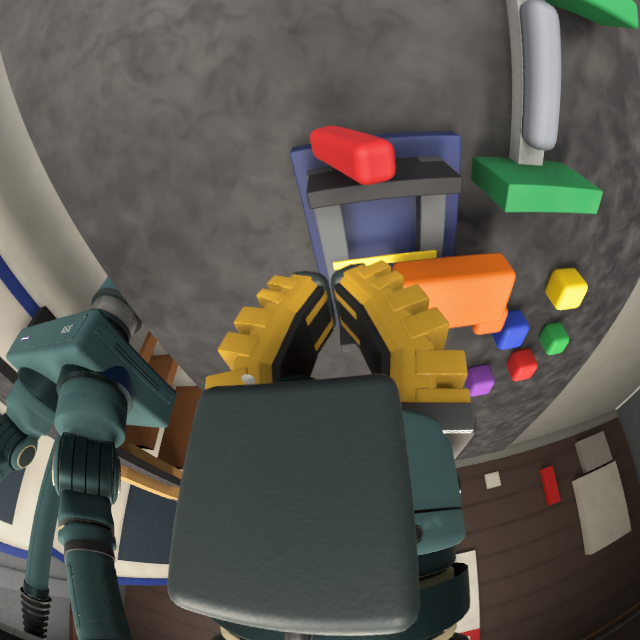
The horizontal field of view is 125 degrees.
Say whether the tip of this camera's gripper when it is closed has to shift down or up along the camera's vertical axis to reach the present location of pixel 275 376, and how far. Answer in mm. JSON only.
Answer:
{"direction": "down", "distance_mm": 24}

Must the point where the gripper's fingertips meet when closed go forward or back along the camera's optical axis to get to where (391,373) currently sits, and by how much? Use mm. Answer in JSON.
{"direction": "back", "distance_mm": 45}

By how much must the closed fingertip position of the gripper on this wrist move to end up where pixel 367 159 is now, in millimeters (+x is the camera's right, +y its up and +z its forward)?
(21, 86, 18)

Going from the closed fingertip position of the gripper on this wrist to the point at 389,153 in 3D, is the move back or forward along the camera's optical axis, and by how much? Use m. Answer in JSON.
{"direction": "forward", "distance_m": 0.018}

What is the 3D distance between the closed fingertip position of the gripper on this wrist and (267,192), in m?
0.21

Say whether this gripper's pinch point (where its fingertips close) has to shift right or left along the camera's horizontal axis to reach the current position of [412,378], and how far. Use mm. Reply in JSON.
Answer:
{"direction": "right", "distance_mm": 20}

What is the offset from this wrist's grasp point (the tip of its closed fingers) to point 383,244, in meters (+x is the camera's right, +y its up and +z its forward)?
(0.062, 0.076, 0.174)

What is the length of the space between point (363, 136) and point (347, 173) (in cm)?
2.7

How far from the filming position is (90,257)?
1301mm

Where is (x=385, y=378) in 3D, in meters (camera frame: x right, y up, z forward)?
(0.009, -0.008, 0.039)

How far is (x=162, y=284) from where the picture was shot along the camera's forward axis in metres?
0.37

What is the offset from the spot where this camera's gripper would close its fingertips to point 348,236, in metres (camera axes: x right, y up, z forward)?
(0.024, 0.082, 0.168)

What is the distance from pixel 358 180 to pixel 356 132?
0.04 metres

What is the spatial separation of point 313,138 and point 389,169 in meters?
0.08

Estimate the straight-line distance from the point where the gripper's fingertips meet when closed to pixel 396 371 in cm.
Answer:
5.3

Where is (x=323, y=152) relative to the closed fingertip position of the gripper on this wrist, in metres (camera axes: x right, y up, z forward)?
(-0.004, 0.118, 0.061)

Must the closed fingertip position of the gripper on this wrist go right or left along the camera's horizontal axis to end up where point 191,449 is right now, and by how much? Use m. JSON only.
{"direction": "left", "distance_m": 0.025}

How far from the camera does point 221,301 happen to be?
0.40 metres

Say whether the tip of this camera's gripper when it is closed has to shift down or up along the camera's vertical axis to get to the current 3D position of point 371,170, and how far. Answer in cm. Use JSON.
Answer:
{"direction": "up", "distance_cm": 8.1}

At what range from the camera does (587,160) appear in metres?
0.21
